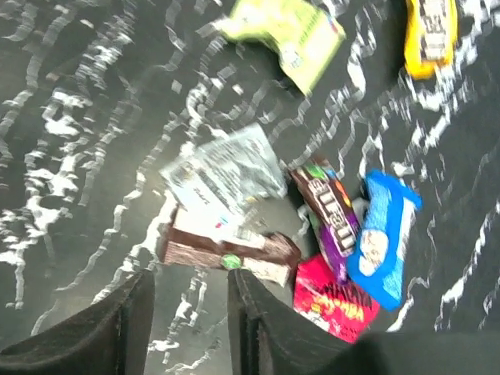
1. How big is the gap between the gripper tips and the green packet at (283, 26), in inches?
11.9
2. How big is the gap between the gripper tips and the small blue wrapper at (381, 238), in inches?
9.4
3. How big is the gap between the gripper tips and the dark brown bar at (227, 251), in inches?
7.9
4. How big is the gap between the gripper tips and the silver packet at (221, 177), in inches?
8.1
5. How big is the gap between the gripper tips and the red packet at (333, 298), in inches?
9.9
